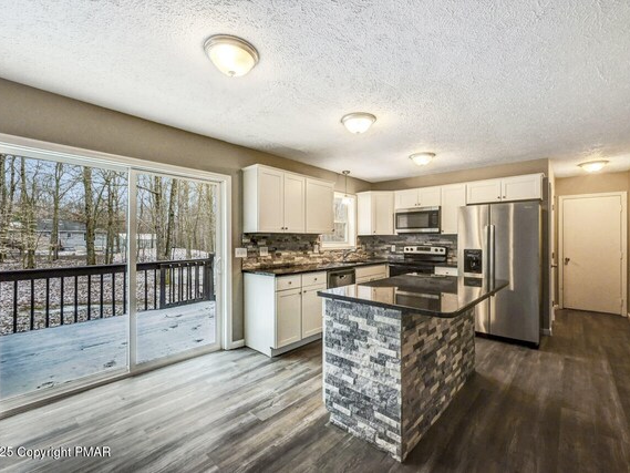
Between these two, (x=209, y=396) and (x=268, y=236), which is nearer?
(x=209, y=396)

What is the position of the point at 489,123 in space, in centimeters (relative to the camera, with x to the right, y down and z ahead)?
(170, -109, 296)

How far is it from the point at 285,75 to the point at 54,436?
9.46ft

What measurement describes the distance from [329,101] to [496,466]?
2734mm

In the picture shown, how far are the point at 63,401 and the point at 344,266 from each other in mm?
3085

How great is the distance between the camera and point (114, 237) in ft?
11.1

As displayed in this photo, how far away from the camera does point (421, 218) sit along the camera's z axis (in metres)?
5.04

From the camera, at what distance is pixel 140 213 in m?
3.31

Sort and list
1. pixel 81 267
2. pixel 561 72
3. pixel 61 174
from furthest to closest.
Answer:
1. pixel 81 267
2. pixel 61 174
3. pixel 561 72

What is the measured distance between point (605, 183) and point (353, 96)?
532 cm

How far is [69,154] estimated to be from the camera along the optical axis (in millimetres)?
2604

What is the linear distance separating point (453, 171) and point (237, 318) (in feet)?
13.1

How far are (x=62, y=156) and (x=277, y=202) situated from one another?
203cm

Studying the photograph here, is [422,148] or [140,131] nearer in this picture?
[140,131]

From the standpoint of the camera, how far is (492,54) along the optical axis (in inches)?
73.4

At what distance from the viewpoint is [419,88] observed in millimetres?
2307

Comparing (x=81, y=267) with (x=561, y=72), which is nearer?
(x=561, y=72)

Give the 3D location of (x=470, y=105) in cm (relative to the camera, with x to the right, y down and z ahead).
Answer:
(132, -111, 259)

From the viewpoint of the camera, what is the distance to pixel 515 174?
14.5ft

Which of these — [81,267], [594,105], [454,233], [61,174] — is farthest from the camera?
[454,233]

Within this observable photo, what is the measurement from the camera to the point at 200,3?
1.53 metres

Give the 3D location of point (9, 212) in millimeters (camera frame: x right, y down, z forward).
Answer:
(-2627, -209, 2797)

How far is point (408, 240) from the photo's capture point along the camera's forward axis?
5.63m
